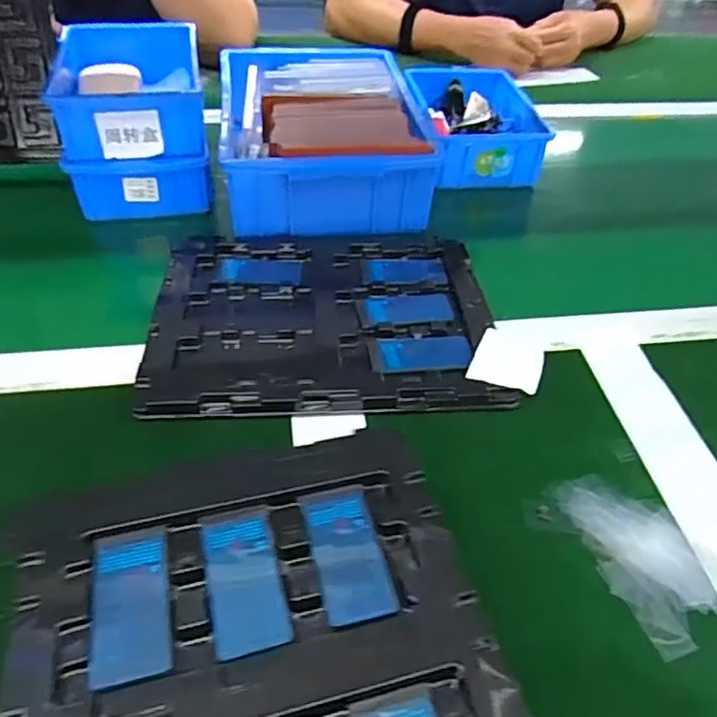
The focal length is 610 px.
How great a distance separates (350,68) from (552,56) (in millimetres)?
405

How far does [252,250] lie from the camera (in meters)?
0.57

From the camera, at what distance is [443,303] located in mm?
520

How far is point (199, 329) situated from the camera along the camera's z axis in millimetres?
479

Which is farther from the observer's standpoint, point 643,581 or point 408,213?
point 408,213

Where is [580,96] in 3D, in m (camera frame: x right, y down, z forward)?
(0.407, -0.480, 1.111)

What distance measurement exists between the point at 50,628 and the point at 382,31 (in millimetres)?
958

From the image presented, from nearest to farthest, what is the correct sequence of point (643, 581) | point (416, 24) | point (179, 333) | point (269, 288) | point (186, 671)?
point (186, 671) < point (643, 581) < point (179, 333) < point (269, 288) < point (416, 24)

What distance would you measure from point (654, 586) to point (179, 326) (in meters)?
0.37

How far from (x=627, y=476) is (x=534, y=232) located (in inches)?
32.27

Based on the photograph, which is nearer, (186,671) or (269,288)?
(186,671)

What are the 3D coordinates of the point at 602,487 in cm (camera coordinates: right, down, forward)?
(16.1, 8.5, 39.9)

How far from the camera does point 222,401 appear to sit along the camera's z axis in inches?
16.70

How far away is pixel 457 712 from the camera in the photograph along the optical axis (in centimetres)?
27.3

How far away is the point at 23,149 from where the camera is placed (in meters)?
0.68

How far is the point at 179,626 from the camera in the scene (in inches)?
11.34

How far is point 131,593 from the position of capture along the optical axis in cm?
29.9

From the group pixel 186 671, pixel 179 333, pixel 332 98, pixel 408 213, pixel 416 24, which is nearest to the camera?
pixel 186 671

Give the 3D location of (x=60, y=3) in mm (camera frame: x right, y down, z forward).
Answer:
(-432, -516, 880)

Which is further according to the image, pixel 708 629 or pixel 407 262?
pixel 407 262

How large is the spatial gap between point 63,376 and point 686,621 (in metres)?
0.45

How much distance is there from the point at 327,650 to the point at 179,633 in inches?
2.79

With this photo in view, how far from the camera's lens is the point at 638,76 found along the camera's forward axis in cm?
103.3
